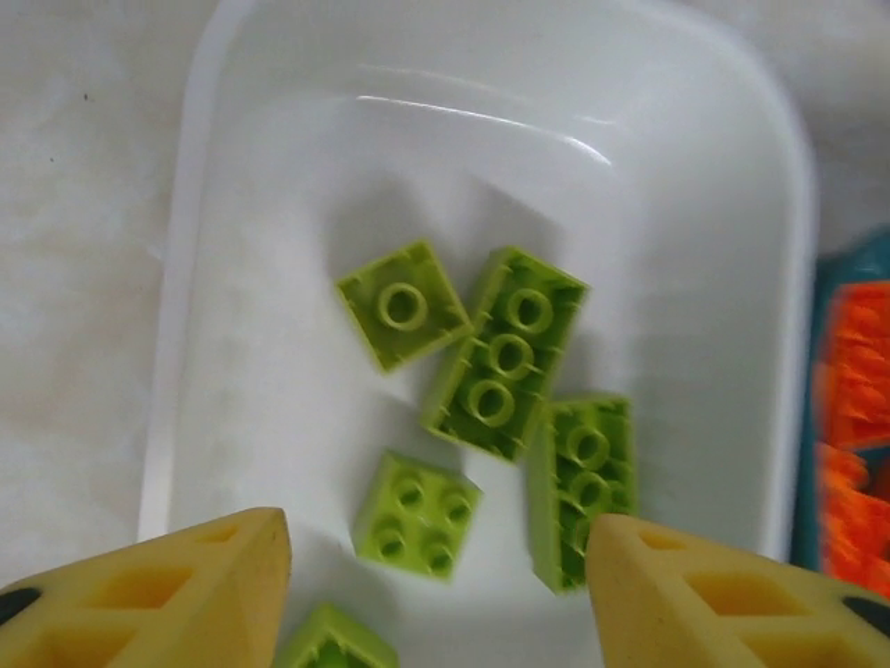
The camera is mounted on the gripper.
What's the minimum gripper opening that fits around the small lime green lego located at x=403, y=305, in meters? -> 0.030 meters.
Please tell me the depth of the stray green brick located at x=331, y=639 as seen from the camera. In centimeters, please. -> 16.1 centimeters.
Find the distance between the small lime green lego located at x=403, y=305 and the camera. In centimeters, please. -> 16.7 centimeters.
